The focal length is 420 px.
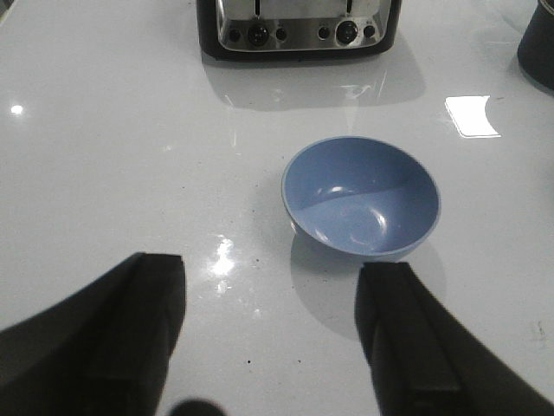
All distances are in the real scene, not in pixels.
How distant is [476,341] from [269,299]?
0.285 metres

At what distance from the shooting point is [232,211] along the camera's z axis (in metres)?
0.416

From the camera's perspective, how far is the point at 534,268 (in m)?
0.379

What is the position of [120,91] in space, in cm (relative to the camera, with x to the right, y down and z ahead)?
(-19.8, -12.3, 53.9)

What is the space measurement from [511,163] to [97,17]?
24.09 inches

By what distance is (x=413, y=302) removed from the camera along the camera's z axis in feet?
0.307

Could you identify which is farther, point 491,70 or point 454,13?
point 454,13

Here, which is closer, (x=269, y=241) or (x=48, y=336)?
(x=48, y=336)

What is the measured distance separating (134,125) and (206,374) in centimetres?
30.1

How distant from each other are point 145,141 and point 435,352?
0.445 meters

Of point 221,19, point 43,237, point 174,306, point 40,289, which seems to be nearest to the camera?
point 174,306

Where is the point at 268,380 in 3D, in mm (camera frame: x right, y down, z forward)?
(-7, 140, 314)

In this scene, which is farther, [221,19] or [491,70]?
[491,70]

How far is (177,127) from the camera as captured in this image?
49.5 cm

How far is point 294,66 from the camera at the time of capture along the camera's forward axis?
0.582 metres

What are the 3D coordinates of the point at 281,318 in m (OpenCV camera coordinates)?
(0.003, 0.105, 0.345)

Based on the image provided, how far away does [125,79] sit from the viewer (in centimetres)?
55.6

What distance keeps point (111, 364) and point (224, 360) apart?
0.874ft

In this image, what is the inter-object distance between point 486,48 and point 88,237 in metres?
0.578

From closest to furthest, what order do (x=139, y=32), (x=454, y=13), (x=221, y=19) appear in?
(x=221, y=19) < (x=139, y=32) < (x=454, y=13)

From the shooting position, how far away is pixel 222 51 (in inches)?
21.87

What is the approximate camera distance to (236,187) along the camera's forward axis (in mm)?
437

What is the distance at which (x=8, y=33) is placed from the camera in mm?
625
